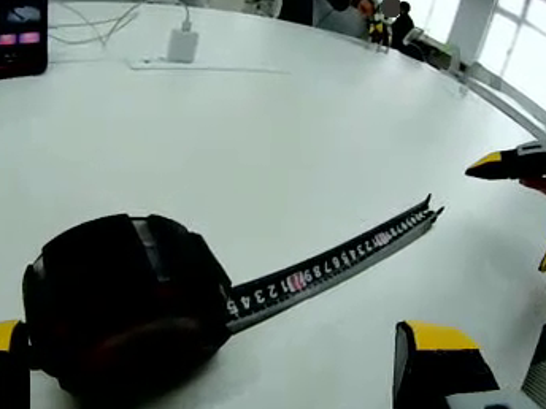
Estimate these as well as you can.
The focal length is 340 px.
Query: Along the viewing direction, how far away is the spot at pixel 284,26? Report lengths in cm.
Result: 111.0 cm from the camera.
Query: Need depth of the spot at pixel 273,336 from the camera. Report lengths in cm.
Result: Its depth is about 19.0 cm.
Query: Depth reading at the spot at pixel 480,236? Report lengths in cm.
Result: I'd say 35.6 cm.
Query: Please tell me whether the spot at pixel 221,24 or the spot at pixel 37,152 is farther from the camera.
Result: It would be the spot at pixel 221,24.
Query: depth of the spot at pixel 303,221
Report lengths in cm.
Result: I'd say 28.1 cm.
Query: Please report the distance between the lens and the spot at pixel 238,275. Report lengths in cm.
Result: 21.8 cm, roughly.
